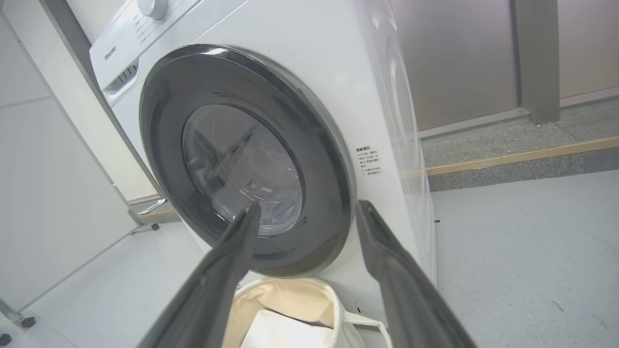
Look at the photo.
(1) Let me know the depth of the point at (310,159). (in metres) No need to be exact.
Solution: 0.37
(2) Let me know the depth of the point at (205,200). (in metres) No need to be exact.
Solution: 0.59
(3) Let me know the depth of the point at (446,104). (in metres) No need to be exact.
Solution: 1.08
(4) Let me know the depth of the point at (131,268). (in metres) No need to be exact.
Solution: 1.45
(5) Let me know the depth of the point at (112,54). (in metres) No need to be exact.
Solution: 0.50
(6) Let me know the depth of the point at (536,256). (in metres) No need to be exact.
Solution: 0.59
